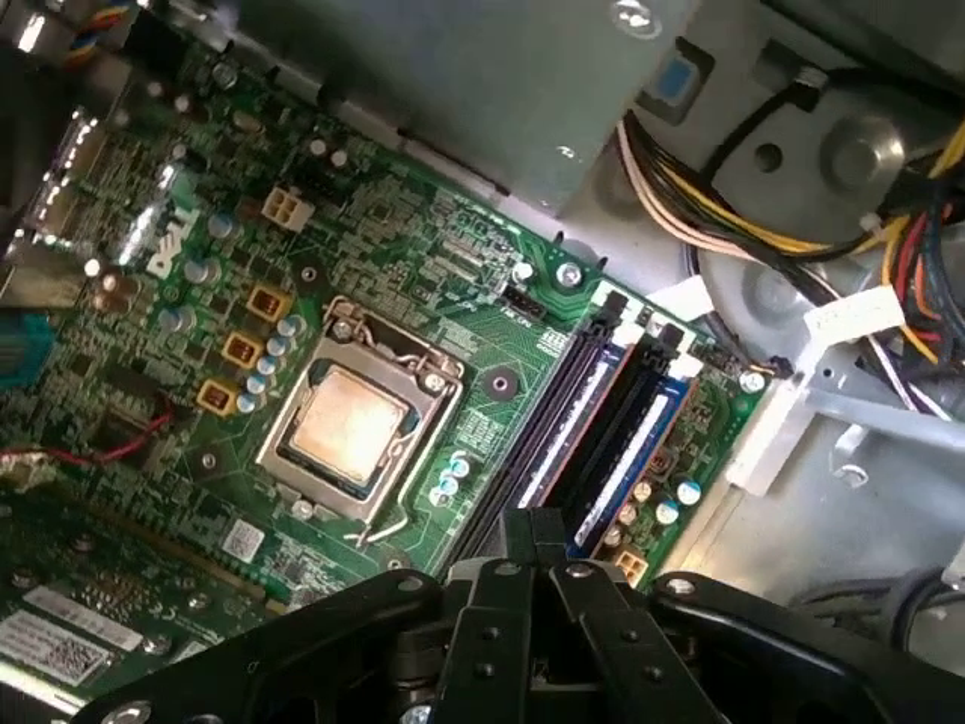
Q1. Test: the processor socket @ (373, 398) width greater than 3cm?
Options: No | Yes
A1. Yes

